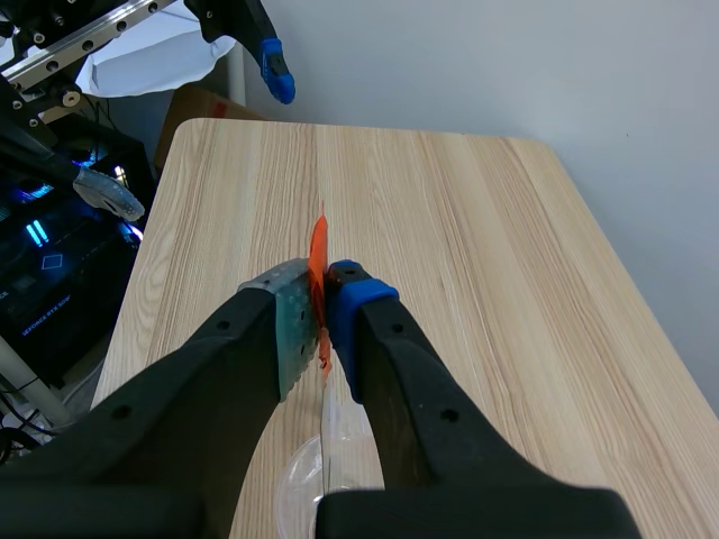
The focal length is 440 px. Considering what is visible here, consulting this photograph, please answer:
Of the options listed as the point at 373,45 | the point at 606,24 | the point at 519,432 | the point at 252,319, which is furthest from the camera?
the point at 373,45

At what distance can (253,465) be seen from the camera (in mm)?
358

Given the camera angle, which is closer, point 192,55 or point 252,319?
point 252,319

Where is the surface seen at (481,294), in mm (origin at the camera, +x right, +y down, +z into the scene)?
(133, 32, 507)

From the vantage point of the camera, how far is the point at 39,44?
0.709ft

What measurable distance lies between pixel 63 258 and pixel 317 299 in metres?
1.156

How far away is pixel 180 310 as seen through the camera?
1.457 feet

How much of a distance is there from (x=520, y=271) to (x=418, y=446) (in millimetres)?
512

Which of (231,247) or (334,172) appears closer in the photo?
(231,247)

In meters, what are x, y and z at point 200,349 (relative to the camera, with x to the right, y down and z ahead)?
(-0.029, 0.015, 0.078)

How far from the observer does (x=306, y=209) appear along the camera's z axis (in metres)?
0.562

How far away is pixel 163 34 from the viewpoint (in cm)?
67.9

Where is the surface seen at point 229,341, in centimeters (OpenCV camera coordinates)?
(-2.5, 1.4, 8.2)

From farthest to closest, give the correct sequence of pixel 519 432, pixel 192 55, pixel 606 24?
pixel 192 55, pixel 606 24, pixel 519 432

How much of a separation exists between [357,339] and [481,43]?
705 mm

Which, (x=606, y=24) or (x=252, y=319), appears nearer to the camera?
(x=252, y=319)

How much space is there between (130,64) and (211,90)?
1.230 ft

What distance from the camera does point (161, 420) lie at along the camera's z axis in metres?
0.062

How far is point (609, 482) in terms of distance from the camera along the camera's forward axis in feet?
1.262

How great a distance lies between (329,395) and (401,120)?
1.934 feet

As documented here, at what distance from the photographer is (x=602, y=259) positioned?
571 millimetres

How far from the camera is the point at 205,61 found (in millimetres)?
712

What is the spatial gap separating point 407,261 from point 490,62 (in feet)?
1.274
